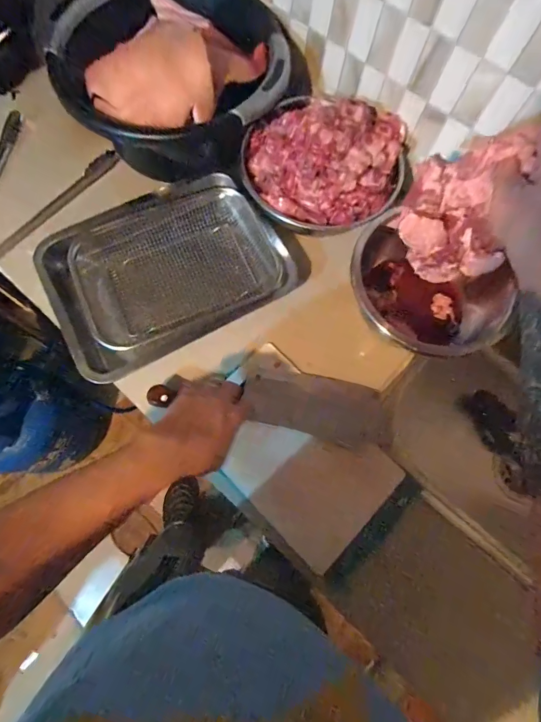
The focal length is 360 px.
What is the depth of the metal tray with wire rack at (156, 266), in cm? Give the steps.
Endpoints: (69, 349), (295, 235)
Actual size ~ 41.1 cm
Size in pixels = sqrt((295 - 69)**2 + (349 - 235)**2) = 253 px
Distance = focal length * actual size / size in pixels = 360 * 41.1 / 253 = 58.5 cm
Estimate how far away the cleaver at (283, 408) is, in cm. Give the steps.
Endpoints: (147, 391), (389, 441)
Actual size ~ 37.5 cm
Size in pixels = sqrt((389 - 147)**2 + (441 - 391)**2) = 247 px
Distance = focal length * actual size / size in pixels = 360 * 37.5 / 247 = 54.7 cm
